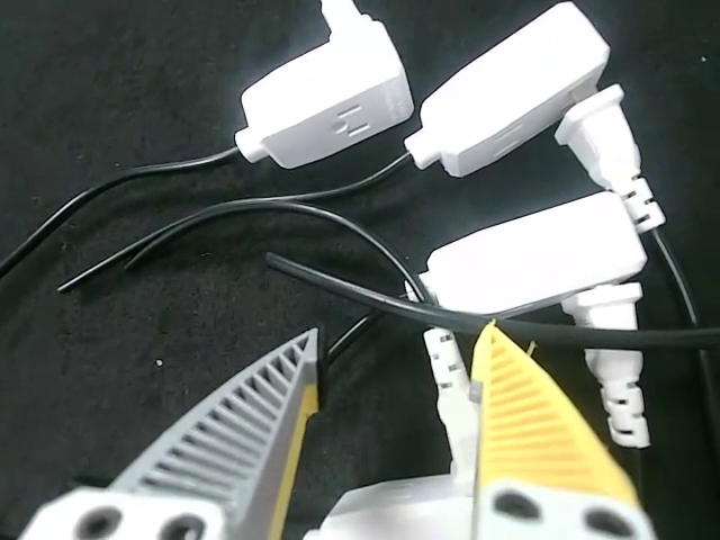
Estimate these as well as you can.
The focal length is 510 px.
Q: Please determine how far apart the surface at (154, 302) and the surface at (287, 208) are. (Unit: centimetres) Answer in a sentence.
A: In the real scene, the surface at (154, 302) and the surface at (287, 208) are separated by 5.6 centimetres, point to point.
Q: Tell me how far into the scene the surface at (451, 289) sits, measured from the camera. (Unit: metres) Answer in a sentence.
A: The camera sees the surface at (451, 289) at a depth of 0.124 metres.
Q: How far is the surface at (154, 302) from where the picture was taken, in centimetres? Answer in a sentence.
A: The surface at (154, 302) appears at a camera distance of 17.2 centimetres.
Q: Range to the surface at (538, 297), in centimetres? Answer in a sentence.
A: The distance between the lens and the surface at (538, 297) is 12.0 centimetres.
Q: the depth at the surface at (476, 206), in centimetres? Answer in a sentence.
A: From the lens, the surface at (476, 206) is about 15.6 centimetres away.
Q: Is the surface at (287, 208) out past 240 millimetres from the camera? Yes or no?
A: No
